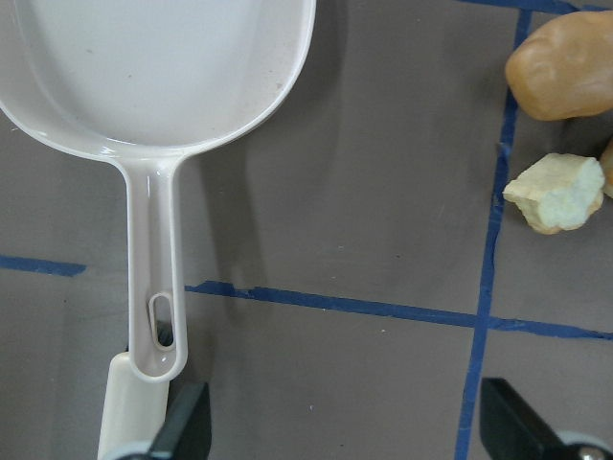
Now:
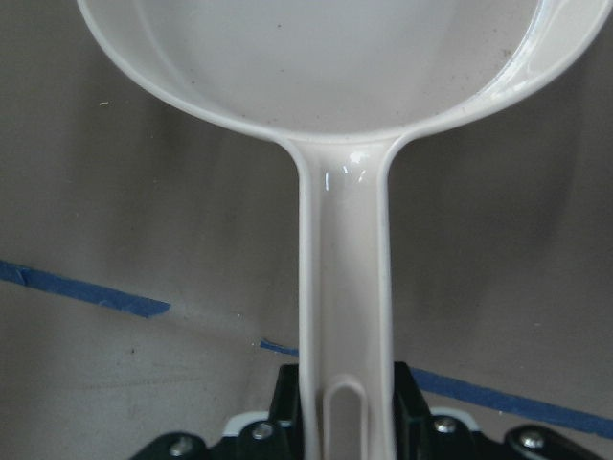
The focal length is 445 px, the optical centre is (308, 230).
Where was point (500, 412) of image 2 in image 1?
[324, 309]
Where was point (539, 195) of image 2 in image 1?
[333, 156]
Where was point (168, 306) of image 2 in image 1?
[84, 267]
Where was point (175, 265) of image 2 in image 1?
[85, 238]
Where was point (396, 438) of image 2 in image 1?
on the gripper
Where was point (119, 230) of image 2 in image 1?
[40, 217]
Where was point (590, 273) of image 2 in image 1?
[374, 207]
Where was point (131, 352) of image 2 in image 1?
[64, 302]
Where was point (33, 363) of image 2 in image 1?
out of view
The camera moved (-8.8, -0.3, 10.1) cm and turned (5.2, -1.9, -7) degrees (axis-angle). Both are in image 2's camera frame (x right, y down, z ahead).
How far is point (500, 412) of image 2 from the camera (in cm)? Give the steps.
Same point in image 1: (324, 309)
Lens distortion: small
With the camera's turn undone = (324, 309) rotated by (-5.2, 1.9, 7) degrees = (327, 354)
Parallax in x = 327 − 500 = -173 px
Pixels from centre = 327 − 308 = 19 px
Depth = (focal length × move right − pixels from centre × move ahead) ÷ parallax = (445 × (-8.8) − 19 × 10.1) ÷ (-173) = (-3916 − 191.9) ÷ (-173) = -4107.9 ÷ (-173) = 23.7 cm
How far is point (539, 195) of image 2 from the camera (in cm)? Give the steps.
Same point in image 1: (333, 156)
Lens distortion: small
With the camera's turn undone = (333, 156) rotated by (-5.2, 1.9, 7) degrees = (354, 201)
Parallax in x = 354 − 539 = -185 px
Pixels from centre = 354 − 308 = 46 px
Depth = (focal length × move right − pixels from centre × move ahead) ÷ parallax = (445 × (-8.8) − 46 × 10.1) ÷ (-185) = (-3916 − 464.6) ÷ (-185) = -4380.6 ÷ (-185) = 23.7 cm
